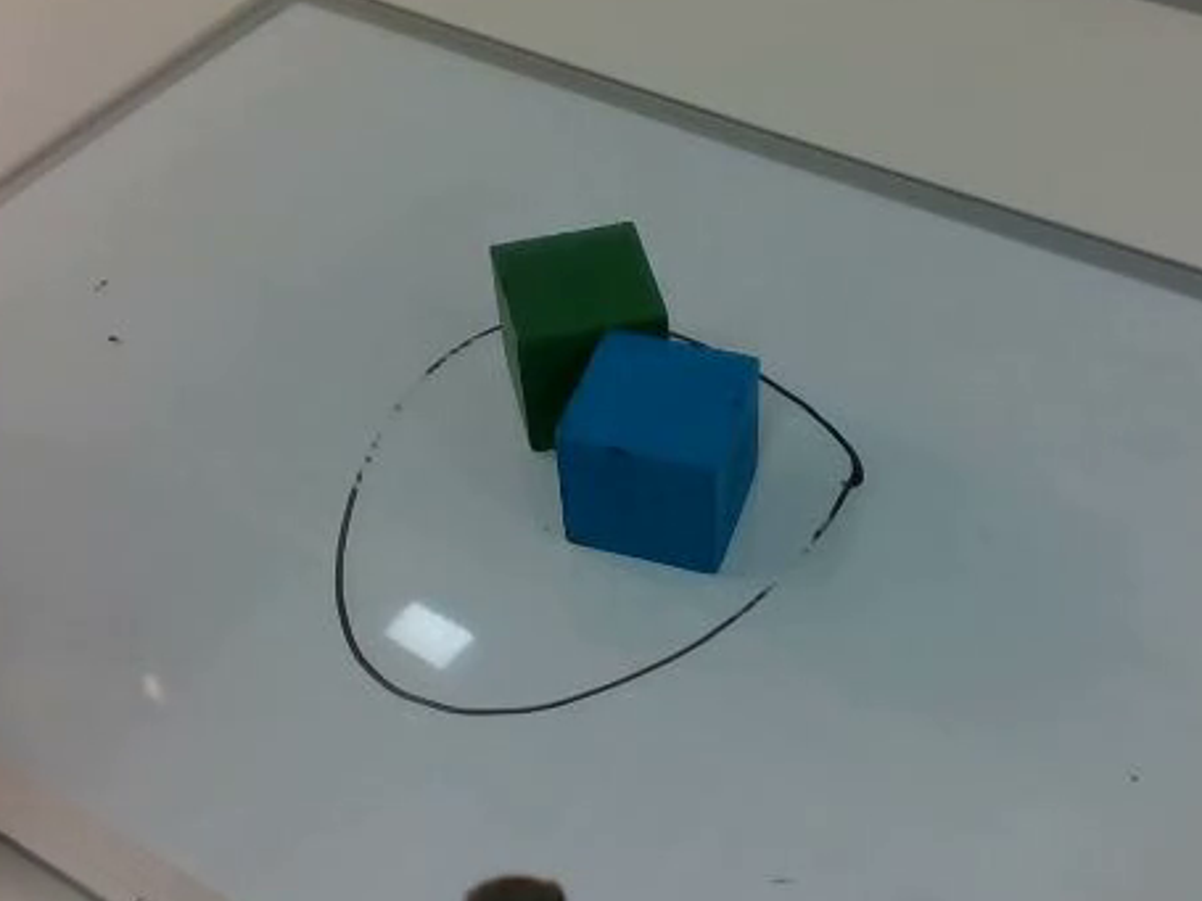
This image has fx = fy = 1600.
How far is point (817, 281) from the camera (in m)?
0.58
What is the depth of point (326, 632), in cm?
49.2
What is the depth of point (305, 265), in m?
0.61
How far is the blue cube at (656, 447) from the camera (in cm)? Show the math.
True size ≈ 6.5 cm
Endpoints: (634, 554), (678, 345)
Apparent size = sqrt((678 - 634)^2 + (554 - 345)^2) = 214 px
Depth = focal length * true size / apparent size = 1600 * 6.5 / 214 = 48.6 cm
